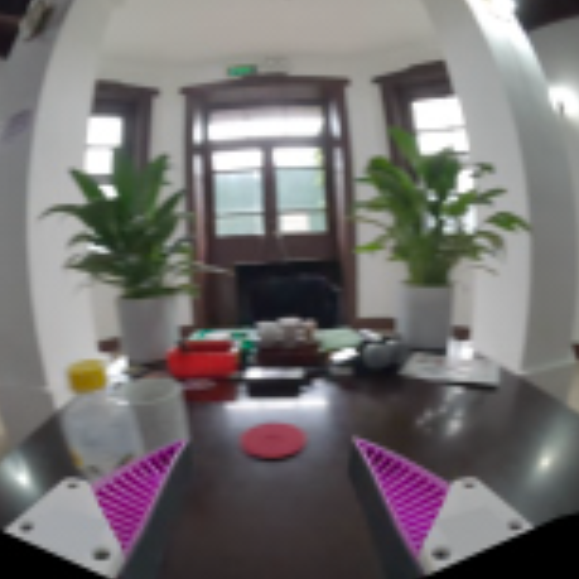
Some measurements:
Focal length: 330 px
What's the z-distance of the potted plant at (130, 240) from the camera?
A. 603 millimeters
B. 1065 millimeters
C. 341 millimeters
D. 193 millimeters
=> A.
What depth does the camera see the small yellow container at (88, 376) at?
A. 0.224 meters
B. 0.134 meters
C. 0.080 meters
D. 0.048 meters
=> A.
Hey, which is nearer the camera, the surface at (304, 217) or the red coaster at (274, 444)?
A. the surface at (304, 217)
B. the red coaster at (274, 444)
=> B.
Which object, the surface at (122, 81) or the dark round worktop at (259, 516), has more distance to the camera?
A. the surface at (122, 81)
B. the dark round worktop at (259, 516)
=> A.
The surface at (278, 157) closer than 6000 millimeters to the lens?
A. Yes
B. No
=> A.
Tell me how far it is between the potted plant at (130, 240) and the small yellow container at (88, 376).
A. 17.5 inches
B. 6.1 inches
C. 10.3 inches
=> A.
